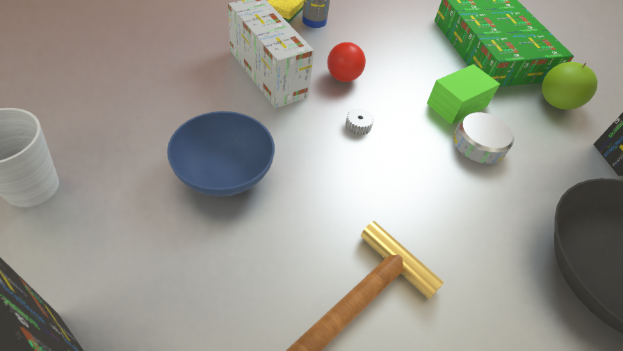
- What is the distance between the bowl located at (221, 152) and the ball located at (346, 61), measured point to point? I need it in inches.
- 10.1 inches
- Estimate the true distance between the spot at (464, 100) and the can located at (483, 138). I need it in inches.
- 2.8 inches
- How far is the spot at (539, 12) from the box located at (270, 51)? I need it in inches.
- 28.0 inches
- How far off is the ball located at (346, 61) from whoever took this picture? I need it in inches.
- 26.9 inches
